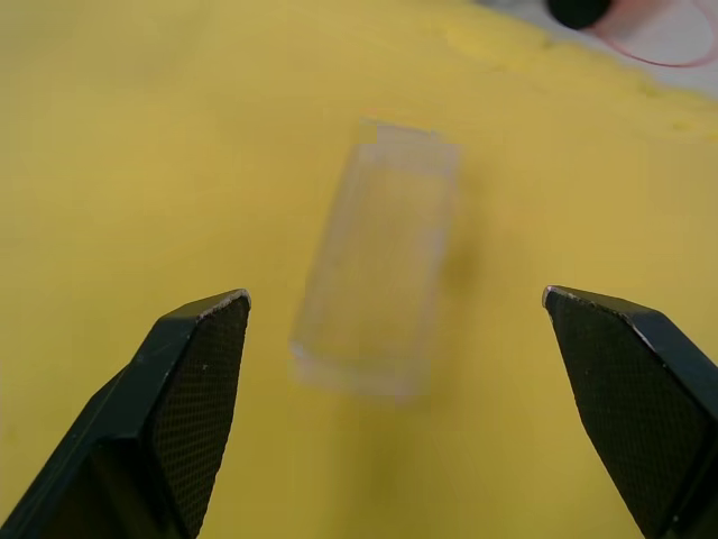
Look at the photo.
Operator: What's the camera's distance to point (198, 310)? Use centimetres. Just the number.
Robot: 7.8
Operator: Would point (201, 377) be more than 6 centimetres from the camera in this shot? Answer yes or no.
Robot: Yes.
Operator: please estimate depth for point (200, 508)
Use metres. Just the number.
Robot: 0.071
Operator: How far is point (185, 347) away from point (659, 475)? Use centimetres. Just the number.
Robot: 7.3
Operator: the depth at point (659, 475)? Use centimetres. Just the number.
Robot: 6.5
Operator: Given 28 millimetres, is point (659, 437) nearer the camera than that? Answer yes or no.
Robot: No.
